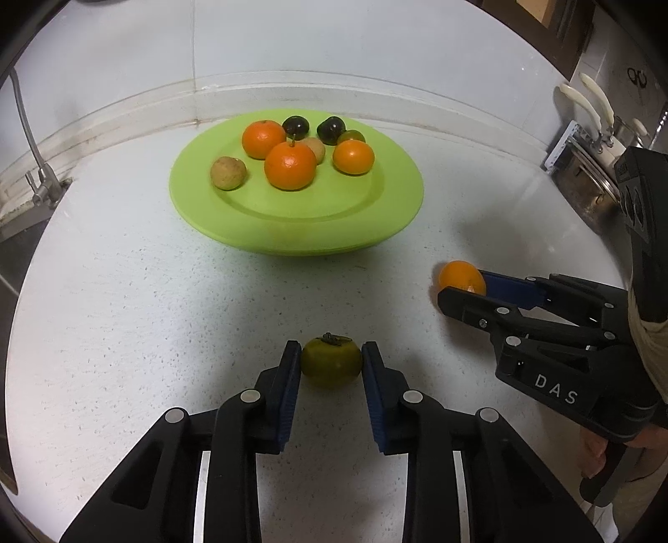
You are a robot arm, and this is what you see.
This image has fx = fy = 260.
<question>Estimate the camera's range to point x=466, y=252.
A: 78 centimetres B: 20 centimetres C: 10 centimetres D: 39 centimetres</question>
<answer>B: 20 centimetres</answer>
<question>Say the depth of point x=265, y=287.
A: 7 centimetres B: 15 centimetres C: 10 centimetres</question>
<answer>B: 15 centimetres</answer>
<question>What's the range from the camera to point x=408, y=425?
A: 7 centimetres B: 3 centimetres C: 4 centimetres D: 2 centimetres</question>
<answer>A: 7 centimetres</answer>
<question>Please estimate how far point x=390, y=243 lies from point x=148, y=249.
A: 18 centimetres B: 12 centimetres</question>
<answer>A: 18 centimetres</answer>
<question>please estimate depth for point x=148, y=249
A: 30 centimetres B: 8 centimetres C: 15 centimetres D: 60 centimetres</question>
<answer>C: 15 centimetres</answer>
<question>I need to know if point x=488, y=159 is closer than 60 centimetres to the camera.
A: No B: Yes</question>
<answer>B: Yes</answer>
